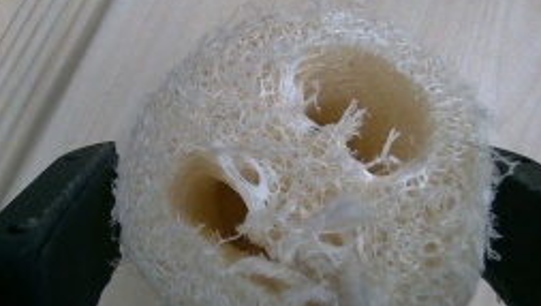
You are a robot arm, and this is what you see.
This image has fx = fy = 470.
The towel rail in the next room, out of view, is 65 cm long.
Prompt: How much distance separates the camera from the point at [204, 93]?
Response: That's 7.8 cm.

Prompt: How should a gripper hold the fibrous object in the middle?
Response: Gently, by its outer sides

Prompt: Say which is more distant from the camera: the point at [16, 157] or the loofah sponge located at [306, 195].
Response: The point at [16, 157], by depth.

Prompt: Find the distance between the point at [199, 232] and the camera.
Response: Close to 6.9 cm.

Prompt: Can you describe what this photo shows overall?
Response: A pale, fibrous loofah with hollow openings fills most of the view, between two dark gripper fingers. Behind it is a light surface with a wood-like grain.

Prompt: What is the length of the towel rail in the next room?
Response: 65 cm

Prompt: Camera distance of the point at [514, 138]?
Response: The depth is 16.2 cm.

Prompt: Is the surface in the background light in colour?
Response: Yes, it's light

